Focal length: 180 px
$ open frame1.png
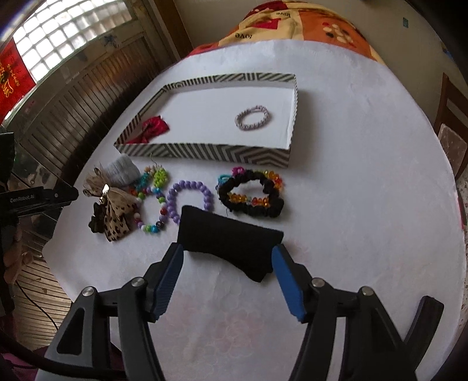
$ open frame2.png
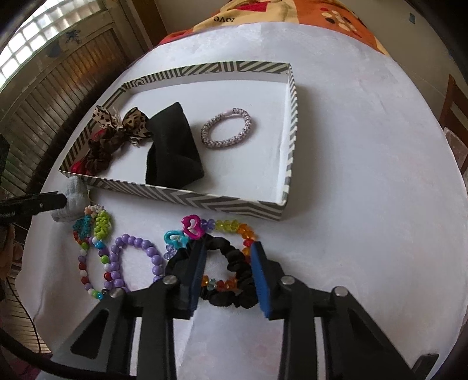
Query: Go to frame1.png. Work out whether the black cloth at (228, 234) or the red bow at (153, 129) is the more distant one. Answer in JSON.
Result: {"value": "red bow"}
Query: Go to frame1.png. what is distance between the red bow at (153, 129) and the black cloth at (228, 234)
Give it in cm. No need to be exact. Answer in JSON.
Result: {"value_cm": 28}
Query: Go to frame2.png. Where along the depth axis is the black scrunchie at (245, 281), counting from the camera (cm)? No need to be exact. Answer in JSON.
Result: {"value_cm": 11}
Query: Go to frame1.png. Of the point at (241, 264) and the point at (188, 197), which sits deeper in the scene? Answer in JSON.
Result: {"value": "point at (188, 197)"}
